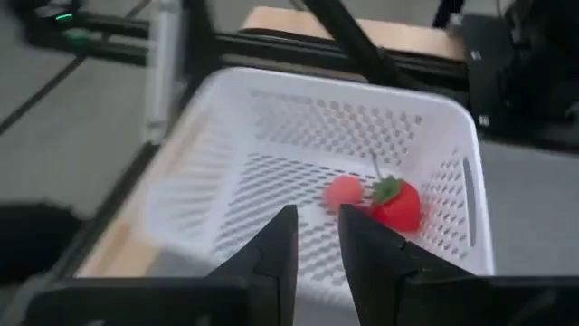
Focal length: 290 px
<question>How much lateral travel brings the tool tip in line with the tupperware at 270,136?</question>
<answer>Something like 3.0 centimetres left.</answer>
<question>Along the approach vector, what's the offset from the TCP to the tupperware at 270,136?</question>
<answer>The tupperware at 270,136: 17.3 centimetres.</answer>
